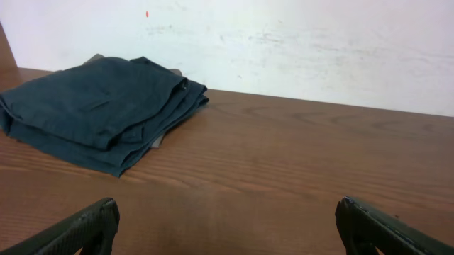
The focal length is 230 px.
Query: how far is the navy garment @ column 64, row 114 off the gripper centerline, left or right? Answer in a sentence.
Result: My estimate is 255 millimetres to the left.
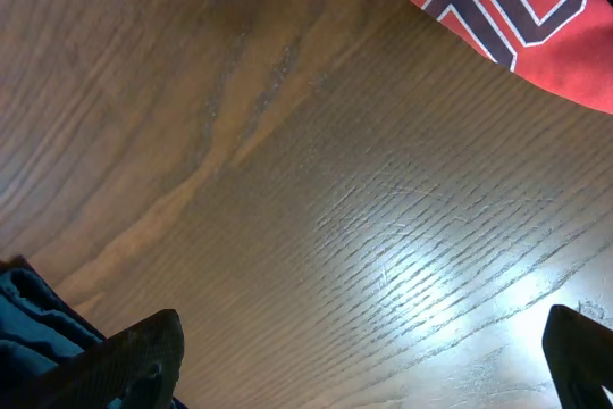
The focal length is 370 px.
Query: how far is the navy garment @ column 47, row 334 off the gripper centerline, left or right? Answer in a sentence.
Result: My estimate is 229 millimetres to the left.
